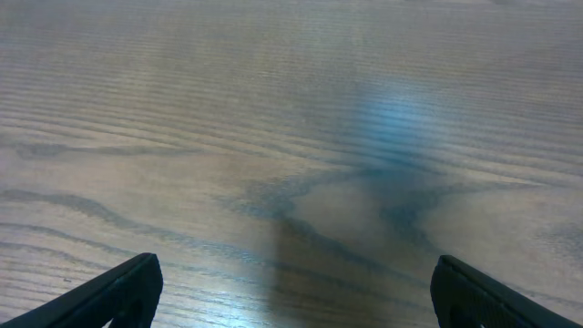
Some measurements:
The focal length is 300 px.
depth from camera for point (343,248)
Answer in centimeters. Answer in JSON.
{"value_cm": 19.8}
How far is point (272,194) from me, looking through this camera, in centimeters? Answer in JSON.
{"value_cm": 21.6}
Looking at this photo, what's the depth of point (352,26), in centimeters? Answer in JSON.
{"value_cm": 27.4}
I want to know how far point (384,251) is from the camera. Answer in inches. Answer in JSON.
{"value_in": 7.7}
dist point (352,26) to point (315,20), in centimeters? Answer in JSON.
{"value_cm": 3.6}
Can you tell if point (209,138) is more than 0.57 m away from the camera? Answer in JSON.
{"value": false}
